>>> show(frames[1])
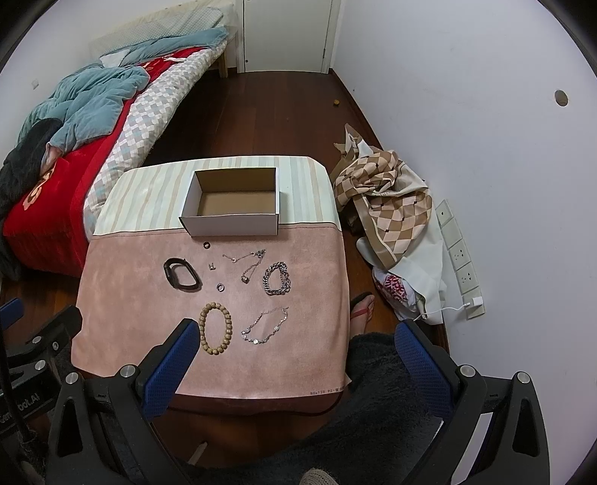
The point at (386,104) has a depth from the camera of 110 cm.
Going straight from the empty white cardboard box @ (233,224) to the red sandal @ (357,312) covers 58 cm.
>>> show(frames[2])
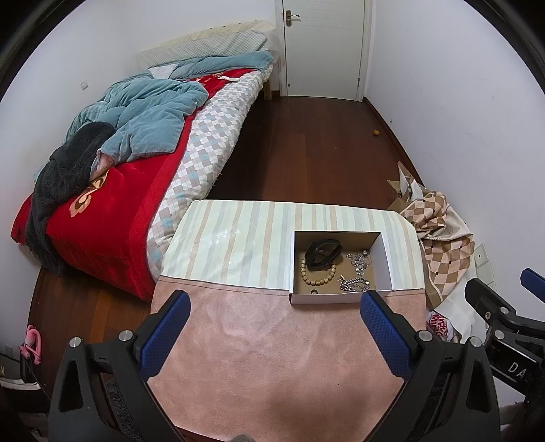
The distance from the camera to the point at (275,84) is 190 cm.
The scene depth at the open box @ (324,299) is 34 cm.
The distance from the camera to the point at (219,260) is 44 cm.
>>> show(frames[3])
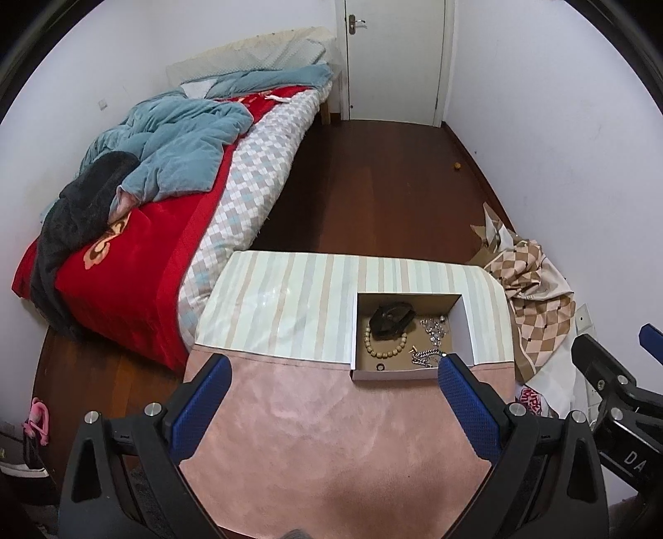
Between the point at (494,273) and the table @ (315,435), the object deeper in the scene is the point at (494,273).
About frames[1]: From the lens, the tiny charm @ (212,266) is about 41 cm away.
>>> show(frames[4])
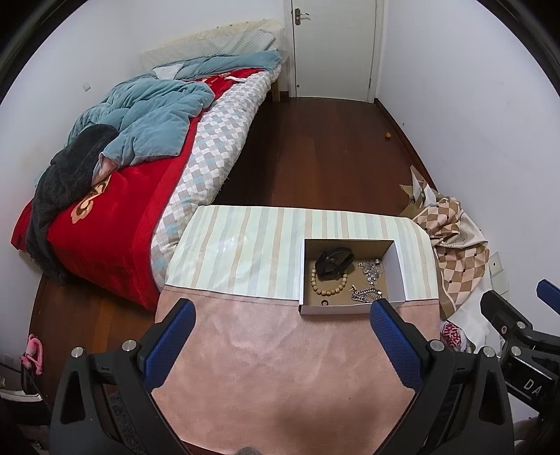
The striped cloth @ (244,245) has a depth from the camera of 46 cm.
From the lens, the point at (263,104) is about 190 cm away.
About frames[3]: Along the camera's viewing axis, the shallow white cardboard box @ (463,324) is 36 cm out.
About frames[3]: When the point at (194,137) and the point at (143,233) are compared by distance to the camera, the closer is the point at (143,233).
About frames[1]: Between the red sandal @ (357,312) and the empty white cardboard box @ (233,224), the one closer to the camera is the empty white cardboard box.
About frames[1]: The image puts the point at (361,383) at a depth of 38 cm.
